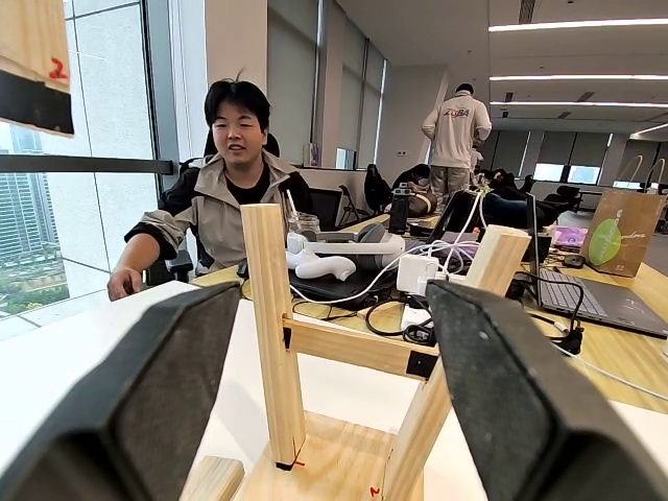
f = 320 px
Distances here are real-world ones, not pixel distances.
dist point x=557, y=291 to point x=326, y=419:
72.7 cm
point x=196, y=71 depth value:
144.3 cm
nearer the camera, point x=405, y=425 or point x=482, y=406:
point x=482, y=406
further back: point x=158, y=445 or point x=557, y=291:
point x=557, y=291
